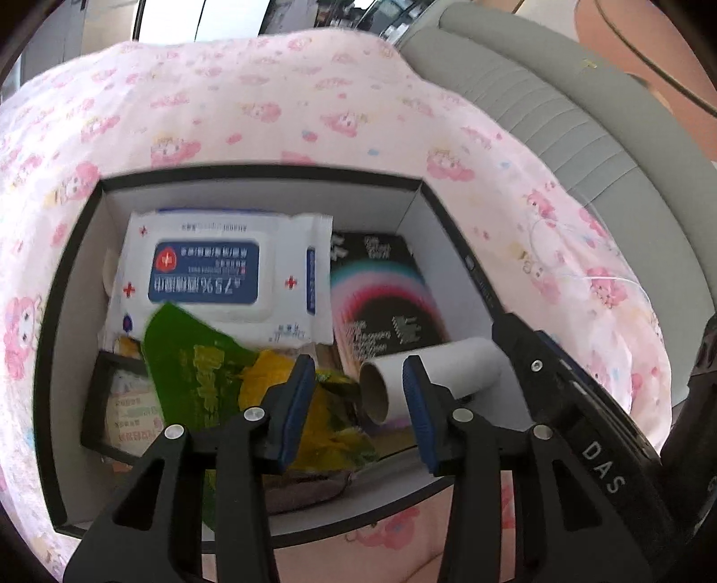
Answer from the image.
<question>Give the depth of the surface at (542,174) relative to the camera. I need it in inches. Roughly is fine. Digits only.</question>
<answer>17</answer>
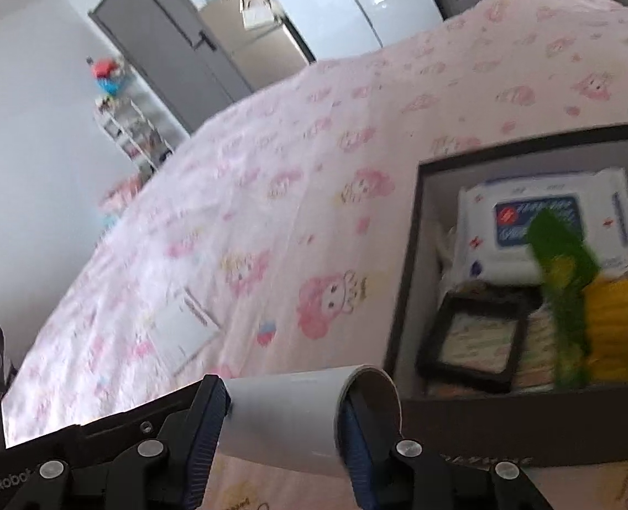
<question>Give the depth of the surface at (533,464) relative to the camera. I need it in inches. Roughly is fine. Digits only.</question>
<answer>6</answer>
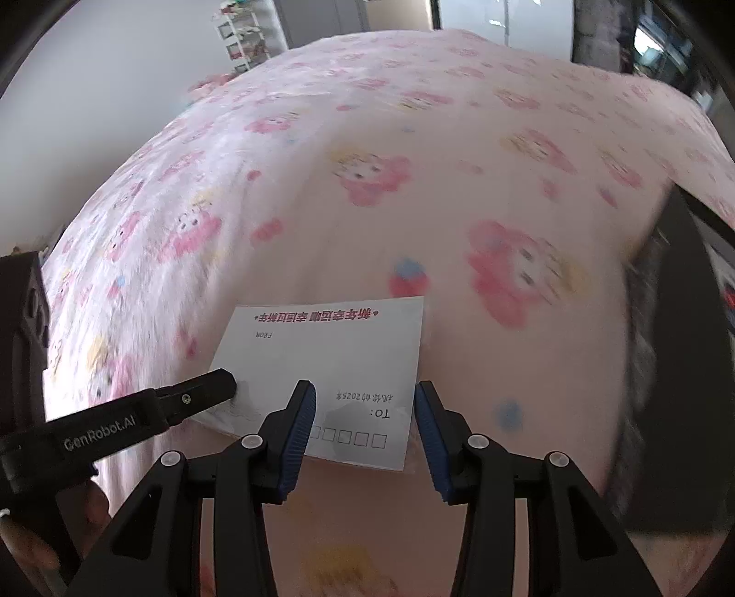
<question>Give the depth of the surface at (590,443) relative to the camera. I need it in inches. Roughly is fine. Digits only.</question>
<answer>5</answer>
